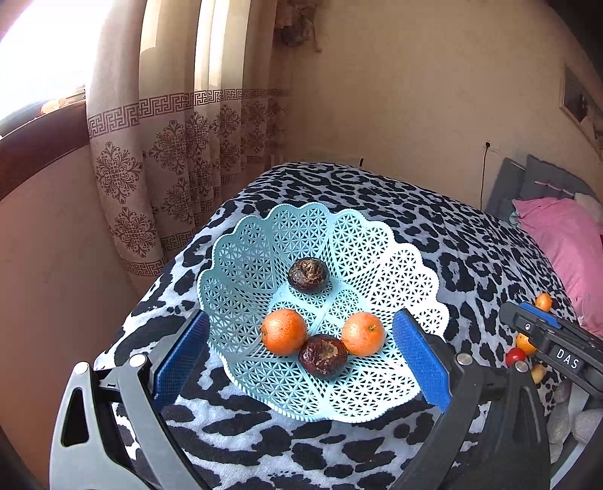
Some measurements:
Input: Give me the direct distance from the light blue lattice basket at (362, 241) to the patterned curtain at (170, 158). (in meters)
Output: It's about 0.518 m.
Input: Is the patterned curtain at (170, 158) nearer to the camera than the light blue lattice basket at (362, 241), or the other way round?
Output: The light blue lattice basket is nearer.
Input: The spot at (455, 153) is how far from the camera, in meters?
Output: It's about 1.287 m away.
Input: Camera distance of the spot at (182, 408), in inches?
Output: It's 4.9 in away.
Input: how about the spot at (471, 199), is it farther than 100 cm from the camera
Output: yes
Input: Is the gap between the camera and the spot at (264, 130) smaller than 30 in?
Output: no
